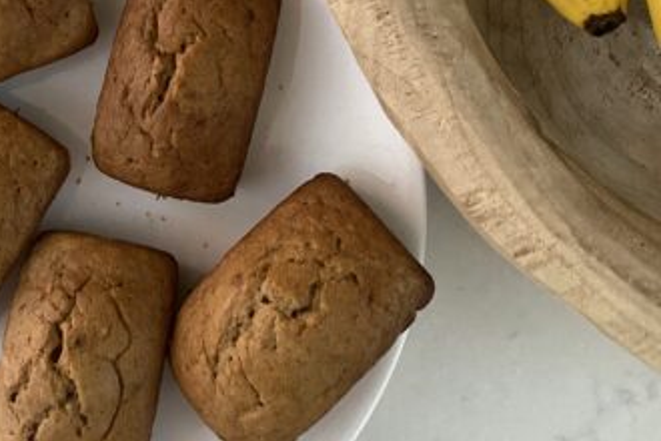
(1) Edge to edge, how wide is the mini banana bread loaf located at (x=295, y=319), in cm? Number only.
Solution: 5.6
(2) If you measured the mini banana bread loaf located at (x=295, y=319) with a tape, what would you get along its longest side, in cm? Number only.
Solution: 8.2
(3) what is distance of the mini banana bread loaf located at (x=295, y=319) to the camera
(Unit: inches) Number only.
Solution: 23.0
